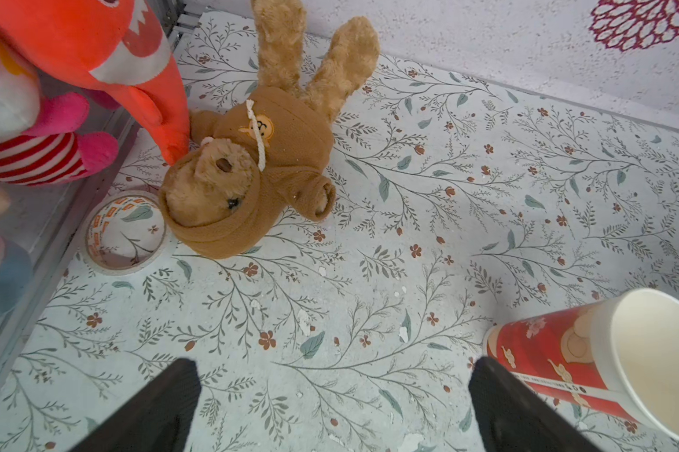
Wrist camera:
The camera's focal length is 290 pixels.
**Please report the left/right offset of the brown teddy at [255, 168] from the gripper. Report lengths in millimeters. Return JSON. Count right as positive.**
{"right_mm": -85}

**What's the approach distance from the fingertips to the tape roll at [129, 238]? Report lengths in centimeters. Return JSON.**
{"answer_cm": 22.3}

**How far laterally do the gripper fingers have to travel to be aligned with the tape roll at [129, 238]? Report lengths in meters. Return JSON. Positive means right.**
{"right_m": -0.242}

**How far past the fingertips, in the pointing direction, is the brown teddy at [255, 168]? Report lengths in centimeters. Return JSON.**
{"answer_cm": 21.0}

